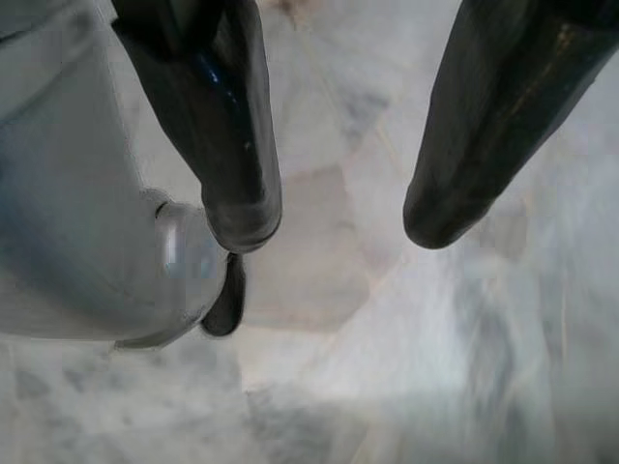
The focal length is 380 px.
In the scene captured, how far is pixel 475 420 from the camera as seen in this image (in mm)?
590

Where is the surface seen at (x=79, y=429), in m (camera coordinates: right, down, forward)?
(-0.332, 0.279, 0.541)

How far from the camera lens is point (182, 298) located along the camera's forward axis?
24.1 centimetres

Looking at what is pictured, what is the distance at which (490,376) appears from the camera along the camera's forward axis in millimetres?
602

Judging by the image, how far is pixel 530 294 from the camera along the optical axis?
2.042ft

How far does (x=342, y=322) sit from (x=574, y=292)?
1.306 feet

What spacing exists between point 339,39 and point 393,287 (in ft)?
1.399

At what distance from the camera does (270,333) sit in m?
0.578

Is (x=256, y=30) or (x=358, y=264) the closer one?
(x=256, y=30)

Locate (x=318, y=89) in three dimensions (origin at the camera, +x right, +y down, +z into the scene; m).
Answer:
(0.012, -0.243, 0.627)

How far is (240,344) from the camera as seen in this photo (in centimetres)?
57.3

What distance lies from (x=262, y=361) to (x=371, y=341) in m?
0.170

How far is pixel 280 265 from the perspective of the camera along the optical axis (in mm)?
591

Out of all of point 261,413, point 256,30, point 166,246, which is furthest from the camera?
point 261,413

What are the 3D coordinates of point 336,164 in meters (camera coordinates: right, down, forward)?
(0.040, -0.115, 0.615)

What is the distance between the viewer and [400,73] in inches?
25.33

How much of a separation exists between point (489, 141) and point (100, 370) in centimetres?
63.4

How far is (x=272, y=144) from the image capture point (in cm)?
7.7

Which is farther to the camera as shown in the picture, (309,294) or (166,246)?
(309,294)

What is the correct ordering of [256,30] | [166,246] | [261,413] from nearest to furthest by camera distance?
[256,30]
[166,246]
[261,413]

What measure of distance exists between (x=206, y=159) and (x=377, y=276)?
559mm

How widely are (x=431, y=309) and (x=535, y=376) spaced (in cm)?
20.4

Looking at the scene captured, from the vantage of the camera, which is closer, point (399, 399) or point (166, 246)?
point (166, 246)
